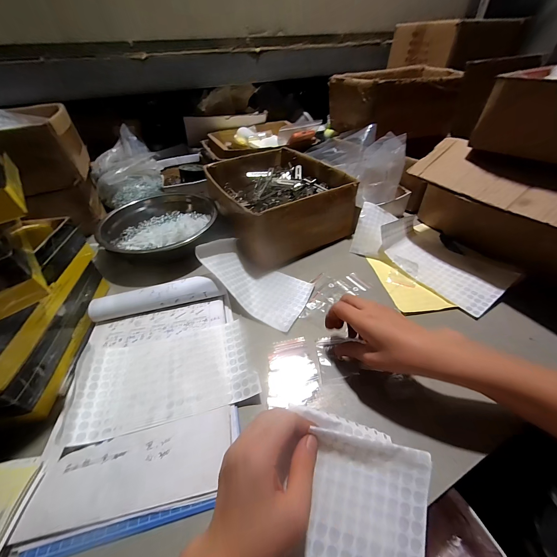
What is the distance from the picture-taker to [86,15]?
0.56 meters

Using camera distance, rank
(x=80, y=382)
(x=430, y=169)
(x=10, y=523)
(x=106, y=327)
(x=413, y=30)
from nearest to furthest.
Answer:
(x=10, y=523) → (x=80, y=382) → (x=106, y=327) → (x=430, y=169) → (x=413, y=30)

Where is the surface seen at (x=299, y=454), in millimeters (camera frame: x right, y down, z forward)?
(19, 158, 226)

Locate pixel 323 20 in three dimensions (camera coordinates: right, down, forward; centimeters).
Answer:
(13.6, -78.1, 76.1)

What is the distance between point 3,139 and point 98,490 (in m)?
0.59

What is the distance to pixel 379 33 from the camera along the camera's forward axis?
0.85 meters

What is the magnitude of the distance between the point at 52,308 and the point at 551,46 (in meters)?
2.33

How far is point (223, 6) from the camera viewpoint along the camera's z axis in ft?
2.15

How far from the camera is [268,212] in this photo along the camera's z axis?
43.8cm

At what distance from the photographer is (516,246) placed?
1.489 feet

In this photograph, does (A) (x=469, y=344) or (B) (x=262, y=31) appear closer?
(A) (x=469, y=344)

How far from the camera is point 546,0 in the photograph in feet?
4.23

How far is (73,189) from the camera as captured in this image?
0.58m

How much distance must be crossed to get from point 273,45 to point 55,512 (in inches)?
42.37

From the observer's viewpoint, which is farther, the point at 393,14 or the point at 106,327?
the point at 393,14

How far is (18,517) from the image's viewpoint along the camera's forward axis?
0.775 ft

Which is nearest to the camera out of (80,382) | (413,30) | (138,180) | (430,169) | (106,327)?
(80,382)

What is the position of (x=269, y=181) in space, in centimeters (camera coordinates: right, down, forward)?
(-2.3, -25.1, 64.7)

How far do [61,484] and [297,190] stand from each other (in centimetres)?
60.7

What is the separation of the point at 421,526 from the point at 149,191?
810 millimetres

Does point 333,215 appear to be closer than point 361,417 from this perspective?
No

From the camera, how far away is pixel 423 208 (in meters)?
0.60

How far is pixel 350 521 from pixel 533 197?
0.49 meters
